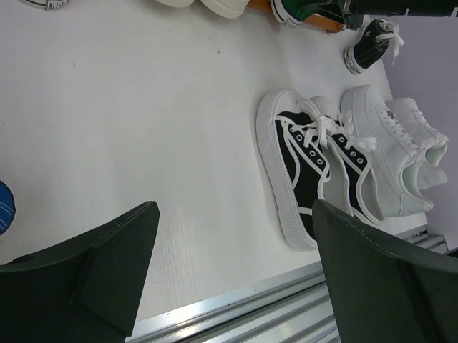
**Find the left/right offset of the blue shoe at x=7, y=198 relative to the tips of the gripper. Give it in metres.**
I'd say 0.172 metres to the left.

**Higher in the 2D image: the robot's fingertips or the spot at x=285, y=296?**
The robot's fingertips are higher in the 2D image.

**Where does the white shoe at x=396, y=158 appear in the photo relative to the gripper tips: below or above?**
In the photo, the white shoe at x=396, y=158 is above the gripper tips.

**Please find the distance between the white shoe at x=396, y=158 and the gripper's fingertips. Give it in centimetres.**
Close to 43.8 centimetres.

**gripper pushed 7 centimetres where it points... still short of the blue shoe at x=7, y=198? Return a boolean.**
False

